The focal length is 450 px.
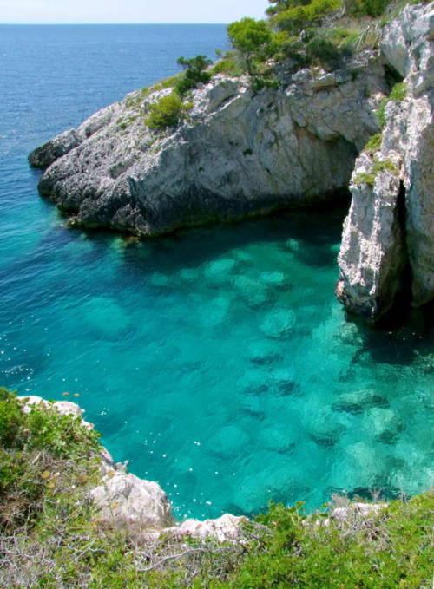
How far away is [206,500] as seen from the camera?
15438 mm

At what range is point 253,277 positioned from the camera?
26.1 metres

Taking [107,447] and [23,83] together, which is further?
[23,83]

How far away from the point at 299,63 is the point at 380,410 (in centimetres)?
2259

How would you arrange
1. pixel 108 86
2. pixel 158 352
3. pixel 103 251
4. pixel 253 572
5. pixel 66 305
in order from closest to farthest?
pixel 253 572
pixel 158 352
pixel 66 305
pixel 103 251
pixel 108 86

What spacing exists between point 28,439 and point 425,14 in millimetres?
20451

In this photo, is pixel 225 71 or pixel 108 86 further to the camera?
pixel 108 86

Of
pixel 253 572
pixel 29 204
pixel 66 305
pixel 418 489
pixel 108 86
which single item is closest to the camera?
pixel 253 572

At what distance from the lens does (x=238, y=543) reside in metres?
9.84

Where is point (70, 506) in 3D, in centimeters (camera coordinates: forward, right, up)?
(1083, -349, -505)

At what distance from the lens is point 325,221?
3041 cm

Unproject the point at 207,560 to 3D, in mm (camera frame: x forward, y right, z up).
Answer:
(9609, -193, -5638)

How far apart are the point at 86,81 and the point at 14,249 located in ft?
192

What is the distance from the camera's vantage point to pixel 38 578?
30.7 feet

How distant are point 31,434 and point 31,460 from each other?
815 mm

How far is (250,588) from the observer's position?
29.1 feet

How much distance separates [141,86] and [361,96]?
5333 centimetres

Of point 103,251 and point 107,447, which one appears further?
point 103,251

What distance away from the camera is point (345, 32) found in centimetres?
2855

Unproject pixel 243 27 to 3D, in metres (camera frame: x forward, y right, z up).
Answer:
(30.12, 1.76, 17.73)

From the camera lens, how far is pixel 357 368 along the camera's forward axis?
771 inches

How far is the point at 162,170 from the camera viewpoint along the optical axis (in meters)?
30.8

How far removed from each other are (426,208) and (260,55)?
17189mm
